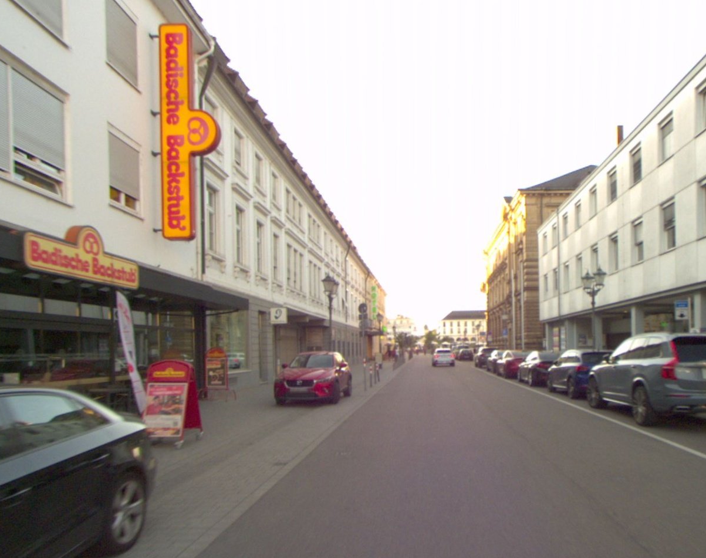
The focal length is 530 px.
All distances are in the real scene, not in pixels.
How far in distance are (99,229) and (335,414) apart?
684 cm

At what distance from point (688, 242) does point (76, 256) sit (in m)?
19.8

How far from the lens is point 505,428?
393 inches

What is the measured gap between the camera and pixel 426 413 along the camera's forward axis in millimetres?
12572

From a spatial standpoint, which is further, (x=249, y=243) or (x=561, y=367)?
(x=249, y=243)

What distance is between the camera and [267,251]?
2547cm

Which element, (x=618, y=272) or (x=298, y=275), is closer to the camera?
(x=618, y=272)

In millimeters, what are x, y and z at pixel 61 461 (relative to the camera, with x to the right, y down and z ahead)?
(-2035, 1312, 3955)

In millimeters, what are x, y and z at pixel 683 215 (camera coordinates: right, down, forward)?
(12825, -2474, 19602)

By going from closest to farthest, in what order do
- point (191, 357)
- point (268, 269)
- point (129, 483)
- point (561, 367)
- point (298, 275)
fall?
point (129, 483) → point (561, 367) → point (191, 357) → point (268, 269) → point (298, 275)

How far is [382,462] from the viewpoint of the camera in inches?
297

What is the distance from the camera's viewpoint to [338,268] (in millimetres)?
44697

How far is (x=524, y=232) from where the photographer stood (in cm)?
5366

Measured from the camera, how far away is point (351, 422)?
11.8 meters

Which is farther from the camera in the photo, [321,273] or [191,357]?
[321,273]

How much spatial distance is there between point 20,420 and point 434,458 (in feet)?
17.8

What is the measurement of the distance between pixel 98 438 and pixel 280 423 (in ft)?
27.5

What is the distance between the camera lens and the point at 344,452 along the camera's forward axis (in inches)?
330

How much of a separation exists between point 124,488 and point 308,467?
3499 mm

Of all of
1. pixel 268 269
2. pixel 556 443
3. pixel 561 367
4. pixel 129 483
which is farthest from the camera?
pixel 268 269

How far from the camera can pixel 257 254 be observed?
23920 millimetres

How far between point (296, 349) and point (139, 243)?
80.9 ft

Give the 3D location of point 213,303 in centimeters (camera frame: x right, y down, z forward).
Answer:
(-355, 73, 1476)
